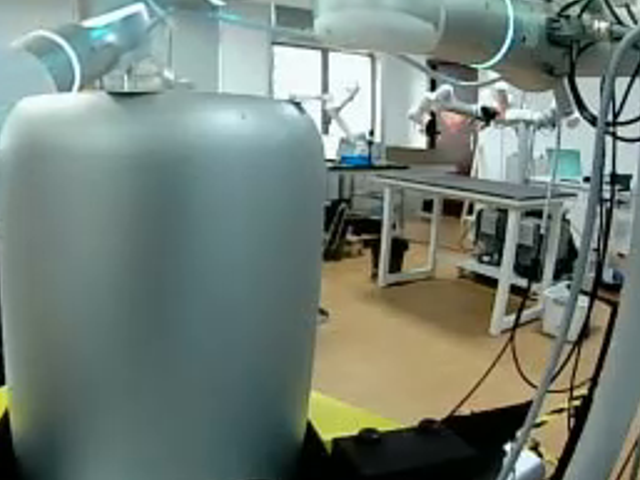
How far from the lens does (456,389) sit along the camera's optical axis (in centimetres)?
218.9

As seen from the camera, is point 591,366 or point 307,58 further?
point 307,58

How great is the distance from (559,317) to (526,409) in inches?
74.93

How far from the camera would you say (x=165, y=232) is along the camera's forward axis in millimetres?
67

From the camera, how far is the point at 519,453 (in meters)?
0.708

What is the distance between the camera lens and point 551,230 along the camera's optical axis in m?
3.029

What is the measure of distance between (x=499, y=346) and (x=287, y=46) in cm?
387.3

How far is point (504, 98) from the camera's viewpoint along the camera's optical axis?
311.9 centimetres

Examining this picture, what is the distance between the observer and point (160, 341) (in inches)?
2.72

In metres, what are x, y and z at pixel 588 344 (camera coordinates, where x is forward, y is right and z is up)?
(2.705, 1.584, -0.596)

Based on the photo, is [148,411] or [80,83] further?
[80,83]

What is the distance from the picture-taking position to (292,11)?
17.569 feet

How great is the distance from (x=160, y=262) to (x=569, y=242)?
4428 millimetres

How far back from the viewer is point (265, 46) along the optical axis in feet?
17.277

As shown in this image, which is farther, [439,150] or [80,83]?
[439,150]

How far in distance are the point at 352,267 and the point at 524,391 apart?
6.895 ft

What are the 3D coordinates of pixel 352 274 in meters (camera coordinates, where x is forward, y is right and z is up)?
(3.934, 0.247, -0.257)

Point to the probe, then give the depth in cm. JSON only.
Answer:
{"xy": [163, 269], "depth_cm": 6.8}
